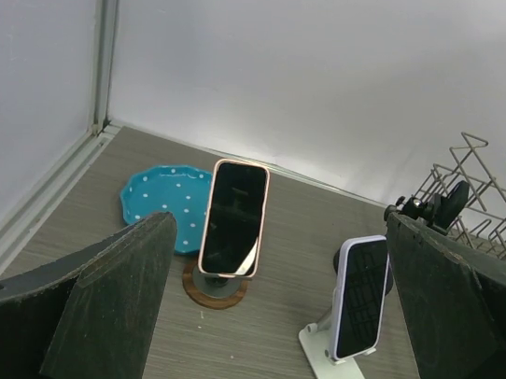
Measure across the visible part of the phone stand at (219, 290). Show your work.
Actual span ≈ 8.9 cm
Edge pixels: (182, 276), (241, 299)
Apparent span = sqrt((241 - 182)^2 + (299 - 276)^2) = 63 px
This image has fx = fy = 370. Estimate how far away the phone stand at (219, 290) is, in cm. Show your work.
Depth = focal length * actual span / apparent span = 370 * 8.9 / 63 = 52.3 cm
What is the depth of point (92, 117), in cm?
73.2
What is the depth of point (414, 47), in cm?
67.6
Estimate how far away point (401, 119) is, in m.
0.762
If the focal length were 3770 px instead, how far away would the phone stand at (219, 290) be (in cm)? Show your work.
Depth = focal length * actual span / apparent span = 3770 * 8.9 / 63 = 532.6 cm
